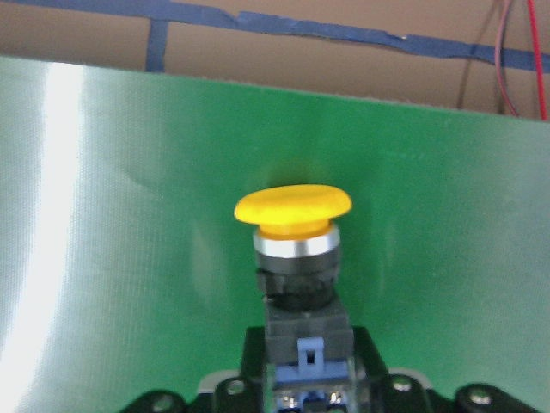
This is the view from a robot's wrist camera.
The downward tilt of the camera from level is 81 deg.
